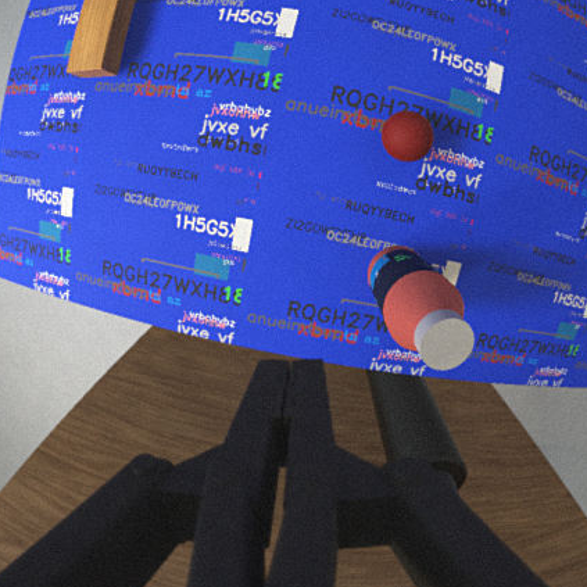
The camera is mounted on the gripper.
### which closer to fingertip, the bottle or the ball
The bottle

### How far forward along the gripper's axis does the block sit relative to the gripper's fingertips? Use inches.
Approximately 6.8 in

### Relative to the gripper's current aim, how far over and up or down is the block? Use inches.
Left: 7.0 in / up: 7.7 in

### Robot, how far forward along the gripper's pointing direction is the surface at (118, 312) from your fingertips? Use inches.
Approximately 8.1 in

